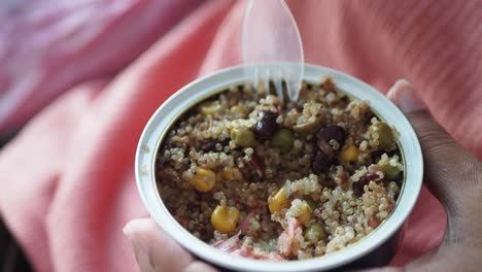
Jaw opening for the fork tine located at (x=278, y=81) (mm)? 2 mm
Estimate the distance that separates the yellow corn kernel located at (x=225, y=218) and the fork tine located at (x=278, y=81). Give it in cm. 5.4 cm
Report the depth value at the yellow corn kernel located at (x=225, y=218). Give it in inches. 10.8 in
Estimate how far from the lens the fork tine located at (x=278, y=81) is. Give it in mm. 304 mm
